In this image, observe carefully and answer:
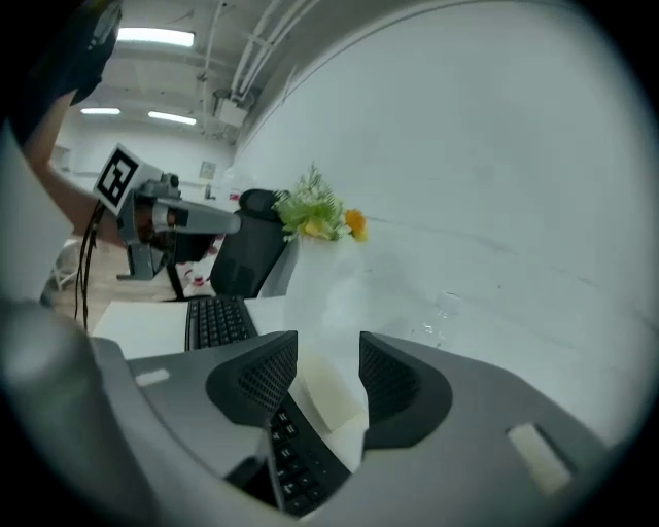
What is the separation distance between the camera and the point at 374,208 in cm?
37.6

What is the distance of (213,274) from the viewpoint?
0.810 meters

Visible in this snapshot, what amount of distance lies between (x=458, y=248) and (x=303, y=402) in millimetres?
364

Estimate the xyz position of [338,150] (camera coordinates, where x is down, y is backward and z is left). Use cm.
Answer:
(-38.7, -48.4, -2.8)

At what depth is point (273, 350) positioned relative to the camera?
0.070m

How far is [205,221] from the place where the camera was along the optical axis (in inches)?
5.50

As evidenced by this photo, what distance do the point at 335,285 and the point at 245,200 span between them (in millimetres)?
734

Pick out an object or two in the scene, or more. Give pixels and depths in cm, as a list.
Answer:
- case [328, 396]: 20.4 cm

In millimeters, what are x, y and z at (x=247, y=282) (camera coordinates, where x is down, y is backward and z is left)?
(106, -675, 387)

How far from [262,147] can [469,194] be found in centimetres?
176.4

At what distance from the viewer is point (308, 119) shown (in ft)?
2.187

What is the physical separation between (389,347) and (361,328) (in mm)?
343

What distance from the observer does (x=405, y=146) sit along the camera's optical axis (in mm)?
308

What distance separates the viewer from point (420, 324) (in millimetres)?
275

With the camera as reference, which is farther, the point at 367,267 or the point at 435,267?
the point at 367,267

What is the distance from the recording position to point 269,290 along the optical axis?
2.725 ft

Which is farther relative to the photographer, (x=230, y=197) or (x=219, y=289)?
(x=230, y=197)

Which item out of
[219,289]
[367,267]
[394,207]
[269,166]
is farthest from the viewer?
[269,166]
